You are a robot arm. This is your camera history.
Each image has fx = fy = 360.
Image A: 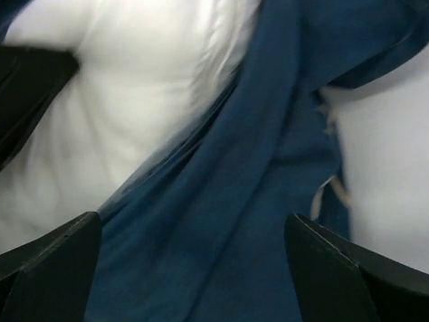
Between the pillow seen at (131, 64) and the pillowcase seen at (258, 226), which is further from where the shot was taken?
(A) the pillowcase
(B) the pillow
(A) the pillowcase
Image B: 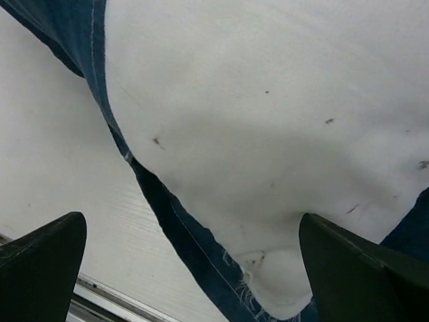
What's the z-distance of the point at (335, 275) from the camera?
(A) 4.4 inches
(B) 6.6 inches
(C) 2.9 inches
(A) 4.4 inches
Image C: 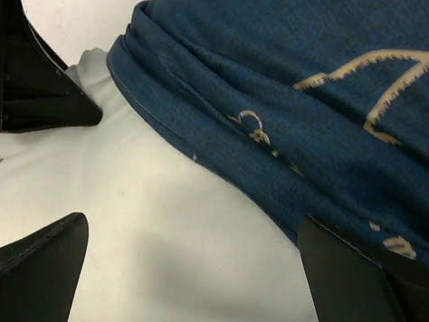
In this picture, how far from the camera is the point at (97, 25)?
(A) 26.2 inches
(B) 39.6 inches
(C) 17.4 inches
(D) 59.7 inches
(C) 17.4 inches
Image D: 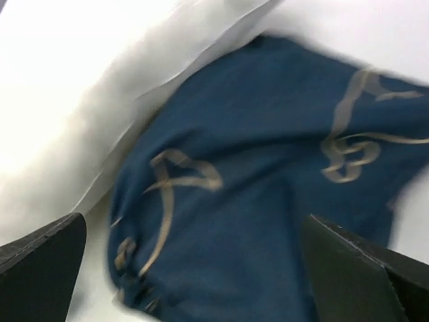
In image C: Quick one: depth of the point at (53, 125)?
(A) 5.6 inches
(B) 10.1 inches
(B) 10.1 inches
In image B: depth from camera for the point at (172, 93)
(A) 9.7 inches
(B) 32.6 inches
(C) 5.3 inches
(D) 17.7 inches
(C) 5.3 inches
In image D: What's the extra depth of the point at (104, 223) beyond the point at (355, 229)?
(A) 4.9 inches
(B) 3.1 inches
(B) 3.1 inches
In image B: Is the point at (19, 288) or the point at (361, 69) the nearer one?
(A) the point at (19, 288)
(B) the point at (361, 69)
(A) the point at (19, 288)
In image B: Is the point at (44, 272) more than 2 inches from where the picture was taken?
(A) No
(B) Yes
(B) Yes
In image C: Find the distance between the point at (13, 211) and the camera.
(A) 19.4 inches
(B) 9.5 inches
(B) 9.5 inches
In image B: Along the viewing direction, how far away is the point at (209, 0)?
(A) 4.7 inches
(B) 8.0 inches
(A) 4.7 inches
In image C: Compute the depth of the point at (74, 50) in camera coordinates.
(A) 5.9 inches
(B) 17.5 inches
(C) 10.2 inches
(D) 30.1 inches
(B) 17.5 inches
